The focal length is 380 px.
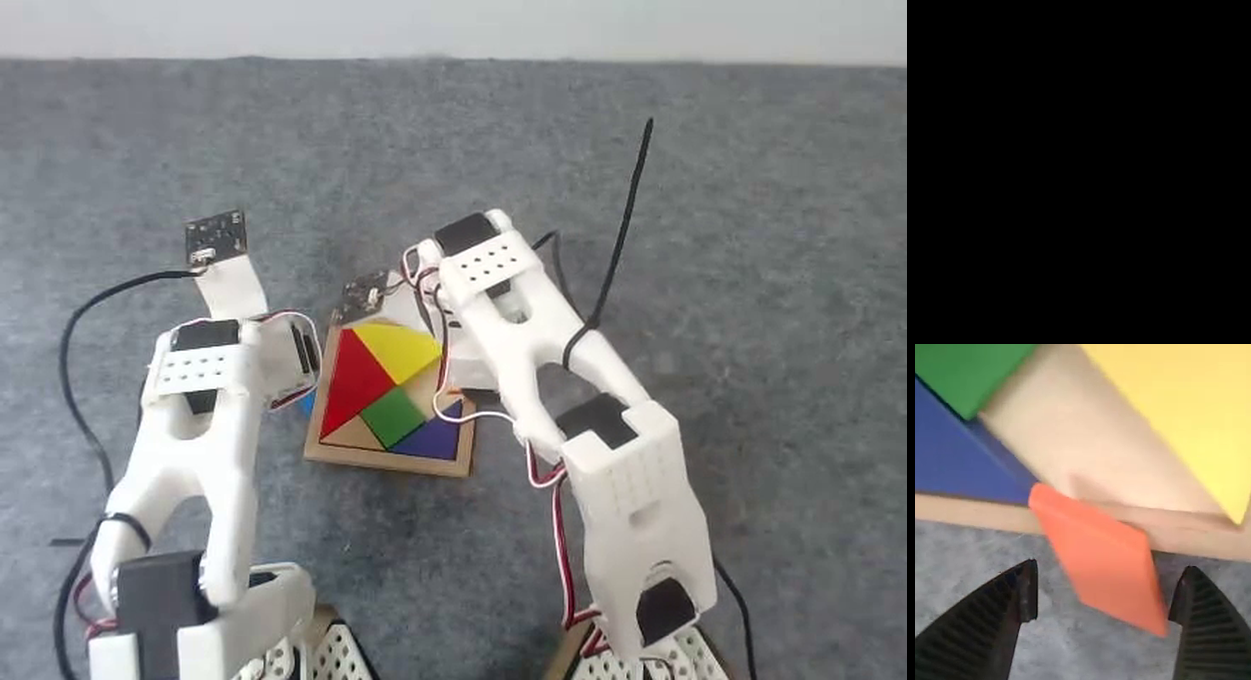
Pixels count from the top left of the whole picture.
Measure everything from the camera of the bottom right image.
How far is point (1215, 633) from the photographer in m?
0.095

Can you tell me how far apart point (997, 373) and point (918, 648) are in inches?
2.62

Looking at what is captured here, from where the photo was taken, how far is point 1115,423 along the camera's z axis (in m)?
0.101

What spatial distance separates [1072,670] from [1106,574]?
0.074 m

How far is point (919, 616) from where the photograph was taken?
16.3cm

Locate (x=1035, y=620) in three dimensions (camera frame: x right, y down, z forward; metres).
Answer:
(-0.019, 0.043, 0.152)

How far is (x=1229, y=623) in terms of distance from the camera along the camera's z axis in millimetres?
98

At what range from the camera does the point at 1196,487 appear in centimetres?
10.6

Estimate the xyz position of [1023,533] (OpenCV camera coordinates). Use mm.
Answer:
(-20, 7, 130)

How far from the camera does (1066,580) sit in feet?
0.453

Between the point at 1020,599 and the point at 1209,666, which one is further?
the point at 1020,599

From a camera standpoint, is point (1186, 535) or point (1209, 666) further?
point (1186, 535)

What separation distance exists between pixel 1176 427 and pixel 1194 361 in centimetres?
1.5

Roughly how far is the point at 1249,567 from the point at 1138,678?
71 mm

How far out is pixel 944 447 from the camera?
106 millimetres

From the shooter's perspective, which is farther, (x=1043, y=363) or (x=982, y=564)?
(x=982, y=564)

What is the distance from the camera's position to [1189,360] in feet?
0.273
